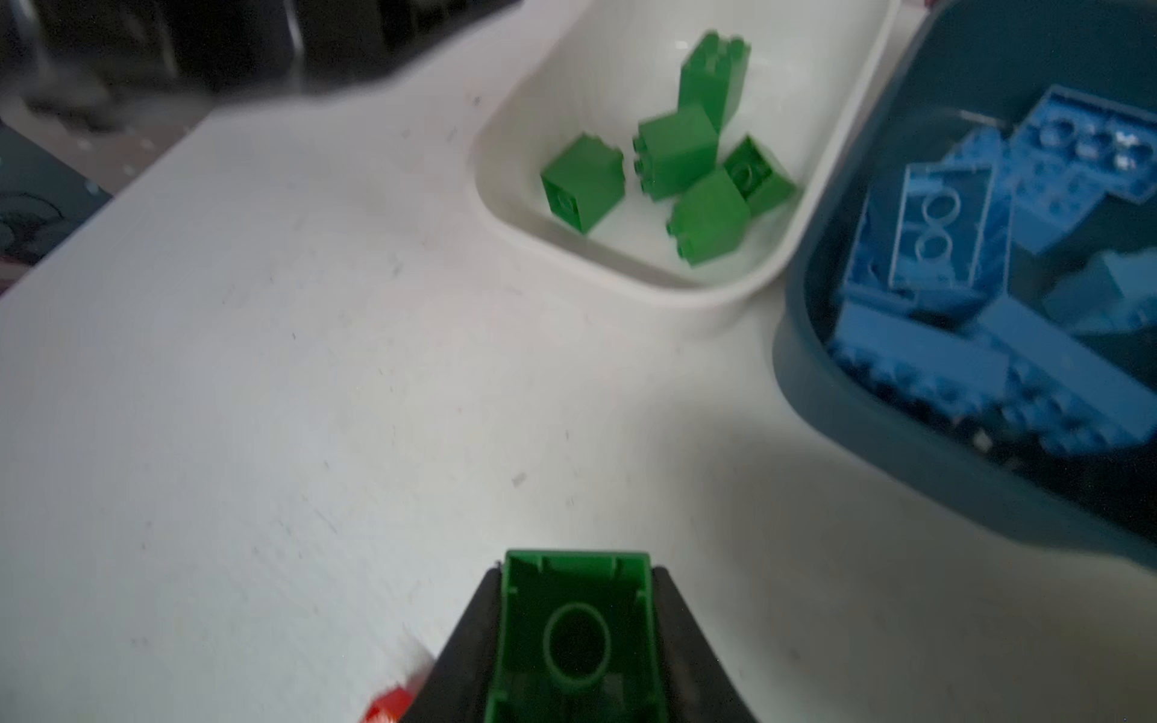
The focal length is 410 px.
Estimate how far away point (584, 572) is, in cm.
8.2
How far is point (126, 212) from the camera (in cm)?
33.7
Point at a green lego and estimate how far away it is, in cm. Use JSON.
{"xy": [584, 179], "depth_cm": 23.3}
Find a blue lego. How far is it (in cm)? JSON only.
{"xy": [901, 355], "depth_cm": 17.2}
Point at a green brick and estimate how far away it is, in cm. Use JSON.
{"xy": [677, 141], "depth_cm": 23.3}
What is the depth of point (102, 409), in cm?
26.3
